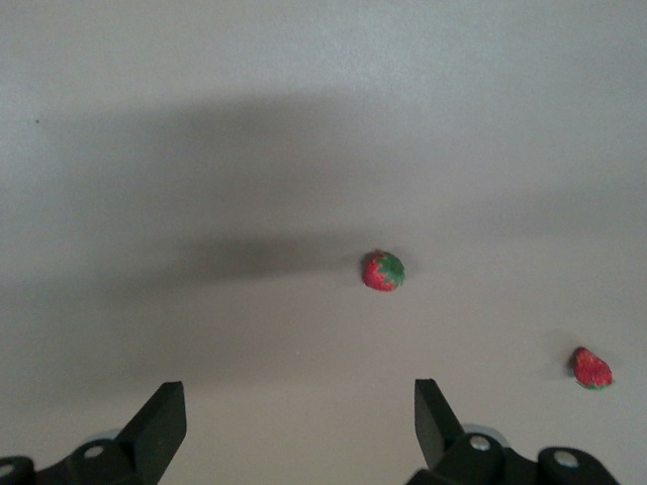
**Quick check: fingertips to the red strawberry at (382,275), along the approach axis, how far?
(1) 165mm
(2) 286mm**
1

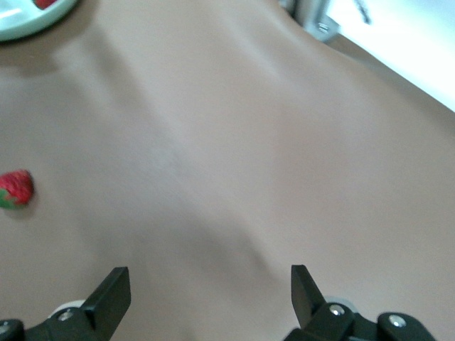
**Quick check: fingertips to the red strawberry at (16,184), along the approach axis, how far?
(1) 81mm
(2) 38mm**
1

